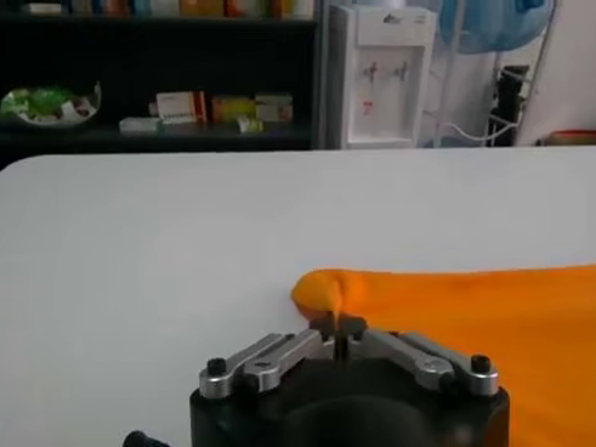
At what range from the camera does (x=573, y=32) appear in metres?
1.66

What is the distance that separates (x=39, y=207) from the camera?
1.181 feet

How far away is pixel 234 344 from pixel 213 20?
134.4cm

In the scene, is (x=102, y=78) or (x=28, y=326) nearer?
(x=28, y=326)

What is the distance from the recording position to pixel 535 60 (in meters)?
1.68

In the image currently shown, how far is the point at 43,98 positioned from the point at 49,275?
1.42 meters

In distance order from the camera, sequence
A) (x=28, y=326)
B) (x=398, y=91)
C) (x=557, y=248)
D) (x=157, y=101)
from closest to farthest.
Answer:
1. (x=28, y=326)
2. (x=557, y=248)
3. (x=398, y=91)
4. (x=157, y=101)

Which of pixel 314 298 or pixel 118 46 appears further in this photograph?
pixel 118 46

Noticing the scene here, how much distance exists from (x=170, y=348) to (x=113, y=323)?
0.04m

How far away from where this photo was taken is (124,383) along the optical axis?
0.678 ft

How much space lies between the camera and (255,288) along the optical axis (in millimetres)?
267

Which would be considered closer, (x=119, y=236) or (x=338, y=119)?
(x=119, y=236)

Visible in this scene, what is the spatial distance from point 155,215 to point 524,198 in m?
0.34

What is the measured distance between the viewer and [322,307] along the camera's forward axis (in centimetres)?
25.6

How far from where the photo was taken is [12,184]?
0.40 metres

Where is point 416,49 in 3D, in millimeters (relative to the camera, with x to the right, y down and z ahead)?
(392, -572, 1294)

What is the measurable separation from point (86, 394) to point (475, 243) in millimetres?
277

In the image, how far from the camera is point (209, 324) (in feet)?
0.79

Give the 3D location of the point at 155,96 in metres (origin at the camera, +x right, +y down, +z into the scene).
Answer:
(-0.573, -0.512, 1.640)

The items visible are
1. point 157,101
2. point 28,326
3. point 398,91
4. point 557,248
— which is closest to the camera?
point 28,326

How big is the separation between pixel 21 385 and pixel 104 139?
1.41 m

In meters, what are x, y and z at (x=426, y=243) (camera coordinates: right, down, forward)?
(0.101, 0.016, 0.309)

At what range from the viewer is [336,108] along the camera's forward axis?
4.693 feet
